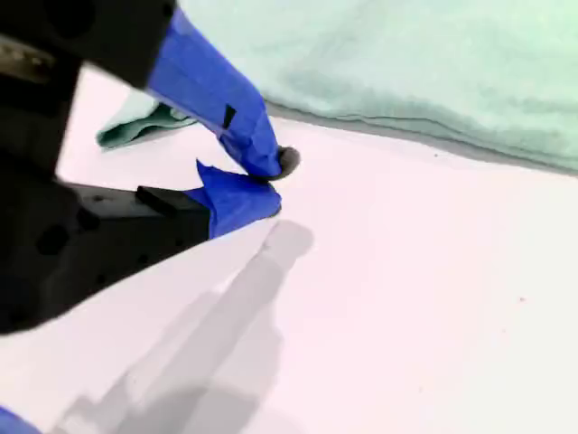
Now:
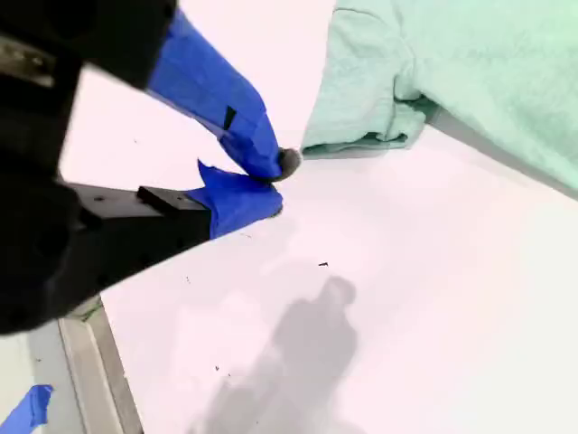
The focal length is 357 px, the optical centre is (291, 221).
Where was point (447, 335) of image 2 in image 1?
[244, 236]
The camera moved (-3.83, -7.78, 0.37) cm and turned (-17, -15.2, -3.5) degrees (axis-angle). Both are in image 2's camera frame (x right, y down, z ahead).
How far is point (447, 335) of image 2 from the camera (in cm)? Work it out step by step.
Same point in image 1: (244, 236)
Lens distortion: small
With the camera's turn undone = (244, 236) rotated by (17, 15.2, 3.5) degrees = (342, 127)
Shift in y = 127 − 335 = -208 px
Pixels from centre = 127 − 221 = -94 px
Depth = (focal length × move down − pixels from centre × move ahead) / shift = (357 × (-7.78) − (-94) × 0.37) / (-208) = (-2777.46 − (-34.78)) / (-208) = -2742.68 / (-208) = 13.2 cm
